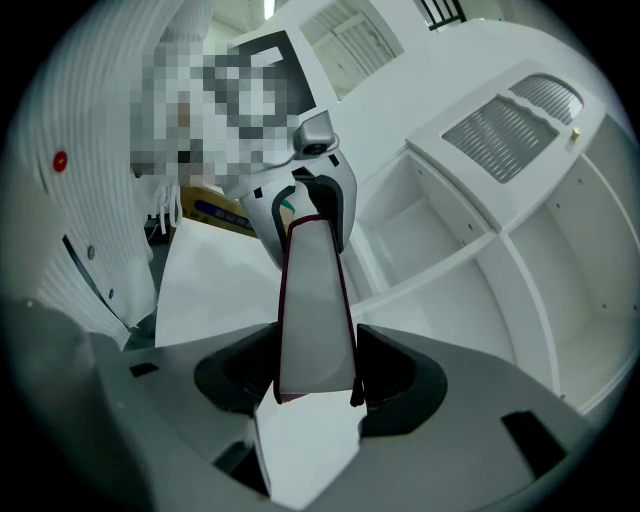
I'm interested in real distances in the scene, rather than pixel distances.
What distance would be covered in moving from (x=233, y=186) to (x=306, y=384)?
0.142 m

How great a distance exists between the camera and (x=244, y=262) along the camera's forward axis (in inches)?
16.08

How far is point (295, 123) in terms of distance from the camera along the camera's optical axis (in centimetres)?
8.2

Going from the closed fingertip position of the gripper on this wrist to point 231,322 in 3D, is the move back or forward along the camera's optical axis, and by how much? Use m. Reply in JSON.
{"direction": "forward", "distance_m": 0.194}

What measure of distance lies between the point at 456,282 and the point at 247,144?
55.9 centimetres

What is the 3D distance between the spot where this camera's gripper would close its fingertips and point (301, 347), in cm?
2.6

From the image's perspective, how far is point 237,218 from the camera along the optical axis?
67.6 centimetres

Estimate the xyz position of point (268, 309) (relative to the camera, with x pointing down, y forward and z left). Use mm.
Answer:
(157, 387, 139)

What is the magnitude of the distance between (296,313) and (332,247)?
59 mm

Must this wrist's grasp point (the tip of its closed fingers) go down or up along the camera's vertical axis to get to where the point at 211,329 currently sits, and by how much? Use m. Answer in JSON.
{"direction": "down", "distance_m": 0.112}

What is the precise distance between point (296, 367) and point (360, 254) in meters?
0.298

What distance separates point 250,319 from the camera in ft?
1.106

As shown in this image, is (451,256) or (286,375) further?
(451,256)

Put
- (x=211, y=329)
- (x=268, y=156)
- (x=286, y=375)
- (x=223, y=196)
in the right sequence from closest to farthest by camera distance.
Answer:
(x=286, y=375) < (x=268, y=156) < (x=211, y=329) < (x=223, y=196)

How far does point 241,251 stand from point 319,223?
35.5 centimetres

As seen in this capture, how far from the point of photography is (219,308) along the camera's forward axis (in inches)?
11.66

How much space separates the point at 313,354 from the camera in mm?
78

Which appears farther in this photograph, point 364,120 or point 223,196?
point 364,120

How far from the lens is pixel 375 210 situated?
0.468m

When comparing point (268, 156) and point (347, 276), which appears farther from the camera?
point (347, 276)

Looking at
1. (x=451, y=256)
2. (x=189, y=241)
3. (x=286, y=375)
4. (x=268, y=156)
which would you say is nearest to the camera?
(x=286, y=375)

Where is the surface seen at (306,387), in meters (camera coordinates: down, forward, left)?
(0.074, 0.066, 0.007)

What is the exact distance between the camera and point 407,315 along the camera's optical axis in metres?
0.446

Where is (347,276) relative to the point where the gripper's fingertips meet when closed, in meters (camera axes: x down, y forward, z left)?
(0.053, 0.537, -0.128)

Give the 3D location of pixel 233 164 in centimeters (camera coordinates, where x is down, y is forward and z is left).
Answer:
(-5.8, 8.4, 5.7)

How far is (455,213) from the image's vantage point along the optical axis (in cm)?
27.2

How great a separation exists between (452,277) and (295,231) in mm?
492
